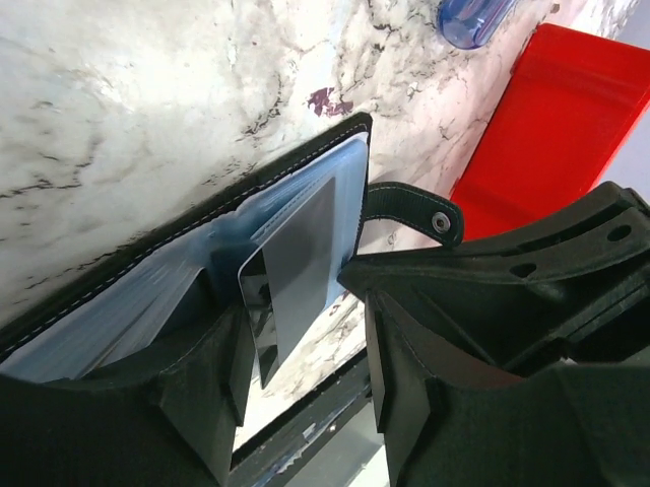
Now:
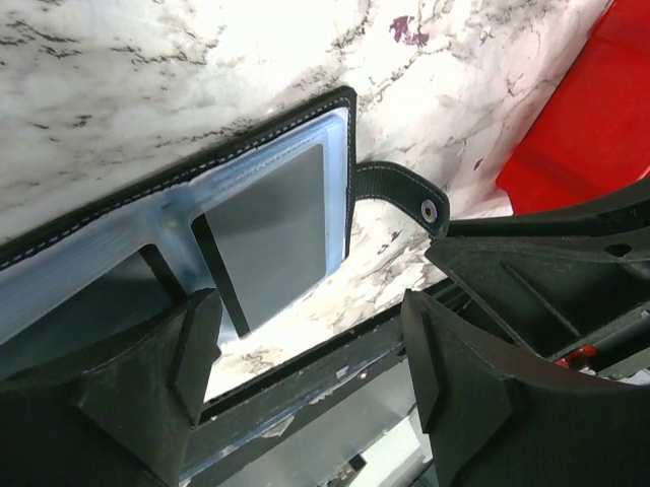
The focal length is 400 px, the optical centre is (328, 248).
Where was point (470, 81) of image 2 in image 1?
[403, 135]
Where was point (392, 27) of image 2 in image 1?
[311, 102]
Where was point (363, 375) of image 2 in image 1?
[332, 428]
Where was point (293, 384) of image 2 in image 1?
[256, 460]
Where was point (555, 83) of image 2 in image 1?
[486, 120]
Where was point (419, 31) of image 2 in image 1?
[342, 100]
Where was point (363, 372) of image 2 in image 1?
[331, 425]
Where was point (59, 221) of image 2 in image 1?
moved
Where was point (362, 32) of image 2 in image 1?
[276, 114]
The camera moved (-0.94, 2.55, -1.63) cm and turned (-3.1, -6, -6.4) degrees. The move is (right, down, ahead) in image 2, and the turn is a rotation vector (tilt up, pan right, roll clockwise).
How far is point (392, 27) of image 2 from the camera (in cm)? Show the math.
In image 1: (311, 102)
Lens distortion: small
With the camera's turn undone = (311, 102) rotated by (3.1, 6, 6.4) degrees = (371, 78)
Shift in y = 78 - 27 = 51 px
Pixels from centre = 78 - 248 = -170 px
Depth = (focal length * move down - pixels from centre * move ahead) / shift = (400 * 2.55 - (-170) * (-1.63)) / 51 = (1020 - 277.1) / 51 = 742.9 / 51 = 14.6 cm
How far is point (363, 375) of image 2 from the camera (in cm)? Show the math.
In image 1: (332, 428)
Lens distortion: small
With the camera's turn undone = (332, 428) rotated by (3.1, 6, 6.4) degrees = (355, 405)
Shift in y = 405 - 375 = 30 px
Pixels from centre = 405 - 248 = 157 px
Depth = (focal length * move down - pixels from centre * move ahead) / shift = (400 * 2.55 - 157 * (-1.63)) / 30 = (1020 - (-255.91)) / 30 = 1275.91 / 30 = 42.5 cm
